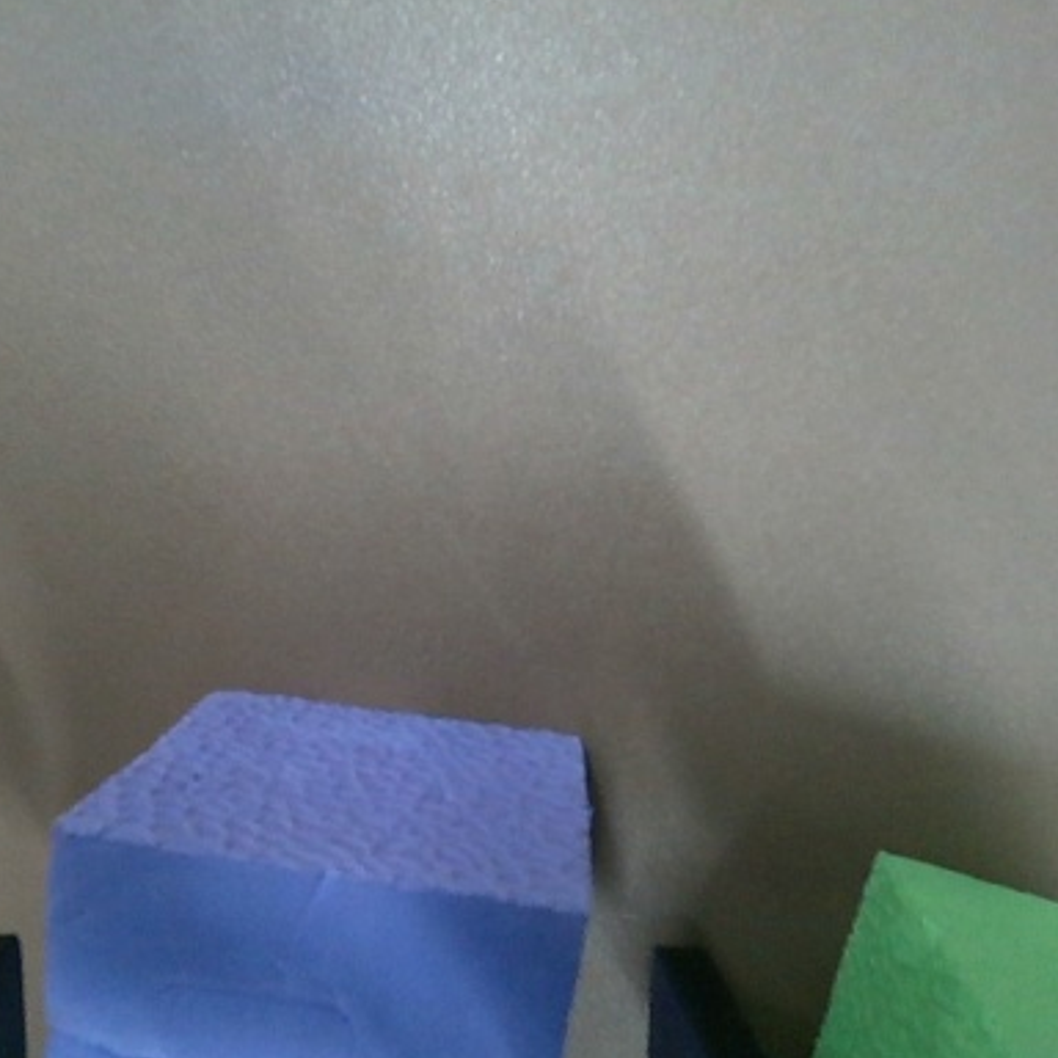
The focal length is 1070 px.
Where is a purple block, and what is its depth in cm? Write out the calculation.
Position in the image: (320, 902)
Edge pixels: (51, 966), (571, 984)
Span in pixels = sqrt((571 - 51)^2 + (984 - 966)^2) = 520 px
True span: about 5.8 cm
Distance from the camera = focal length * true span / span in pixels = 1070 * 5.8 / 520 = 11.9 cm
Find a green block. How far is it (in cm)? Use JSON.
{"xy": [1012, 1018], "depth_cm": 12.2}
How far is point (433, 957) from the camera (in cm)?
11.4
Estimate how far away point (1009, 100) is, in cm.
14.2
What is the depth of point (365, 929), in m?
0.115
